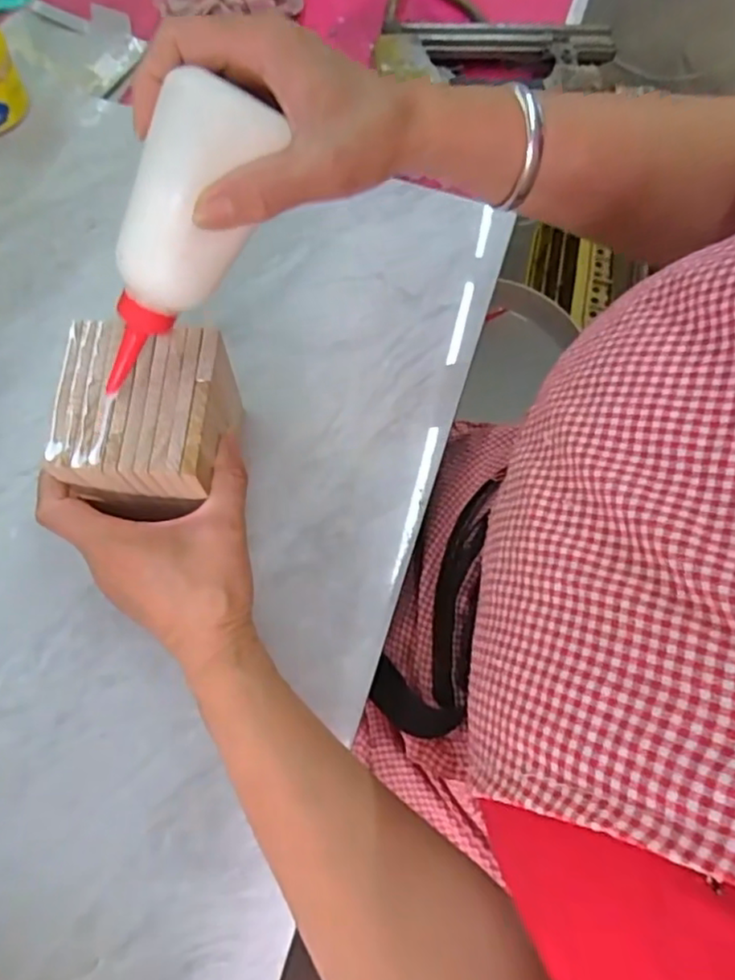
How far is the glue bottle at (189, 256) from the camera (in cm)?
28.9
